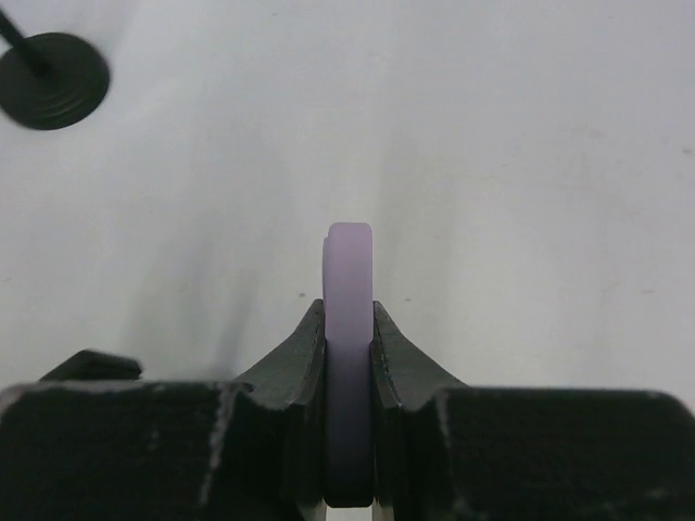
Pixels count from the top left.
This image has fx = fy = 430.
Find the distance between the spot at pixel (x=651, y=414) and the camera. 3.3 centimeters
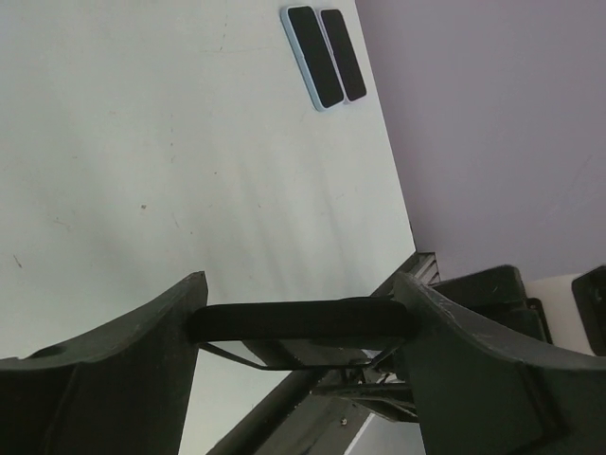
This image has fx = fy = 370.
Find the distance between the spot at pixel (x=132, y=392) and the camera. 8.6 centimeters
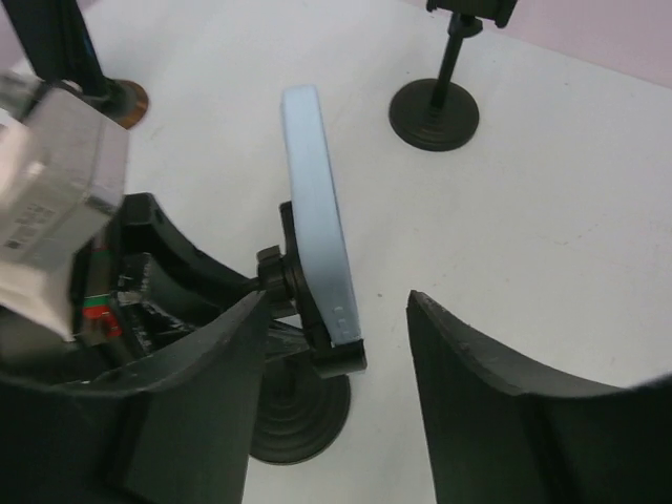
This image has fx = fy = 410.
Find the distance between the spot at pixel (x=287, y=186) and the camera. 46.7 centimeters
